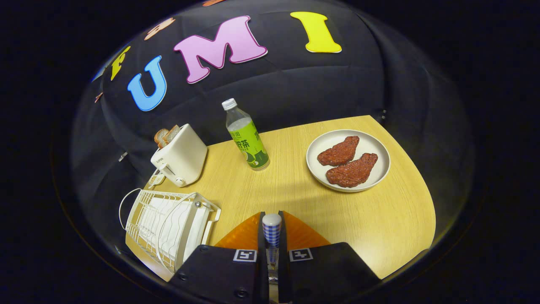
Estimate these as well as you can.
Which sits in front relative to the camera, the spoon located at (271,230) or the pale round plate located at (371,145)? spoon
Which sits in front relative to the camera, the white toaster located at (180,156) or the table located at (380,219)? table
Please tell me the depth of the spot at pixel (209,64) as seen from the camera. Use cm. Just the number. 37.3
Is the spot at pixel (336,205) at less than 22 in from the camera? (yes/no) yes
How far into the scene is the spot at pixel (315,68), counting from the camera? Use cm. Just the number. 41.0
